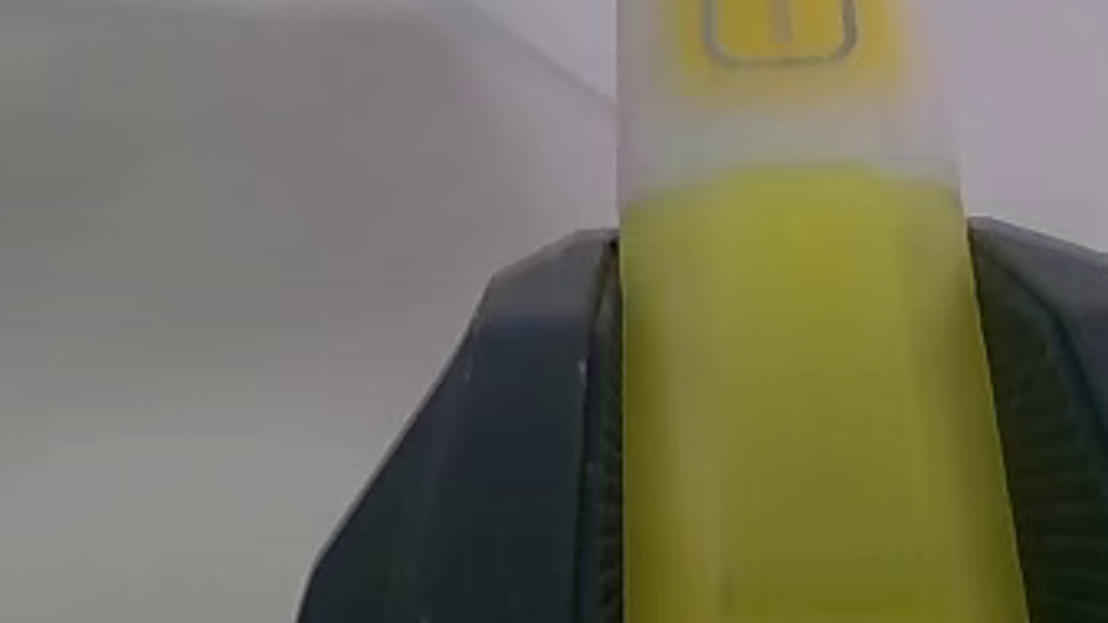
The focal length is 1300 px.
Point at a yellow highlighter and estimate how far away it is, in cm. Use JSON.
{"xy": [821, 529], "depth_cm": 7.7}
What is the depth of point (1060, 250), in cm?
8.8
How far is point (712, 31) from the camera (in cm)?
10.1
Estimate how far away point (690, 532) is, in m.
0.078
